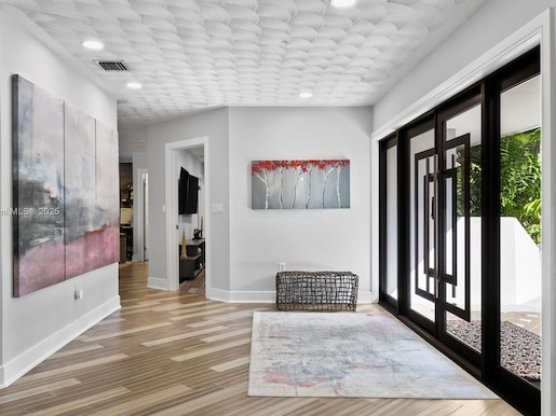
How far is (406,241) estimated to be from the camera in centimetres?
516

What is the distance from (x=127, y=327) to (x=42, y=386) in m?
1.63

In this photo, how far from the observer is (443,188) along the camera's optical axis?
4.11 m

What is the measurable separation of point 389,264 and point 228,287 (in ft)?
6.87

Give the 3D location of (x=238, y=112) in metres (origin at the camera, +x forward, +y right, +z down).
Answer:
(6.22, -0.53, -1.27)

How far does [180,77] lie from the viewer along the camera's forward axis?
4806 millimetres

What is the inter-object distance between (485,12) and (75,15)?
9.20ft

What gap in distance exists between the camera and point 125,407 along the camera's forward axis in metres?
2.79

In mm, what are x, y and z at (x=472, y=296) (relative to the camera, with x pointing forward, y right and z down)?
(3590, 1475, 677)

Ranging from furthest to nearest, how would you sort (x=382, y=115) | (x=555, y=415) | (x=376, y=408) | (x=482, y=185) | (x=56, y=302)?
1. (x=382, y=115)
2. (x=56, y=302)
3. (x=482, y=185)
4. (x=376, y=408)
5. (x=555, y=415)

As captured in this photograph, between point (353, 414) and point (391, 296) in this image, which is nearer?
point (353, 414)

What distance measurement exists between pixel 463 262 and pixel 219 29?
2.62 meters

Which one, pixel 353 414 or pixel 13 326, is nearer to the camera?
pixel 353 414

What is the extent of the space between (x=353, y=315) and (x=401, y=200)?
1.42m

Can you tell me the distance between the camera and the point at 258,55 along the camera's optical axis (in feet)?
13.8

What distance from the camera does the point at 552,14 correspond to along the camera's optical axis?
2351 mm

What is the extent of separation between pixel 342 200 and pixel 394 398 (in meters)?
3.41

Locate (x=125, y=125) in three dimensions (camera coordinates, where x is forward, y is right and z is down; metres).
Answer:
(7.37, -2.41, -1.31)

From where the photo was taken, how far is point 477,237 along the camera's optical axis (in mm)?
3551

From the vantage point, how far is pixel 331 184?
614 centimetres

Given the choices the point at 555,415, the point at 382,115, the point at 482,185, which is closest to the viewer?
the point at 555,415

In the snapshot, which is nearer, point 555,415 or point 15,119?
point 555,415

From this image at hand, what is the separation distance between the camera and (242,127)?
6.22 metres
